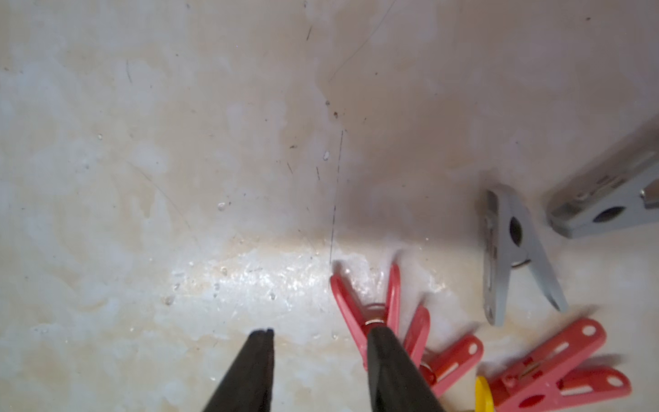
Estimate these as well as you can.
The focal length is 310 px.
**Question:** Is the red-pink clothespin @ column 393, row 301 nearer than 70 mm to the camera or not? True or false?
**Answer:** false

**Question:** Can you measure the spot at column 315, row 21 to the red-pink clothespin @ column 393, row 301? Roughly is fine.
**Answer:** 119 mm

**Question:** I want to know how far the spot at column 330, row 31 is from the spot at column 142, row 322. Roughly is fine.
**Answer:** 163 mm

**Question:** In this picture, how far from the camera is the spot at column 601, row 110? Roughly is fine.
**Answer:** 125 mm

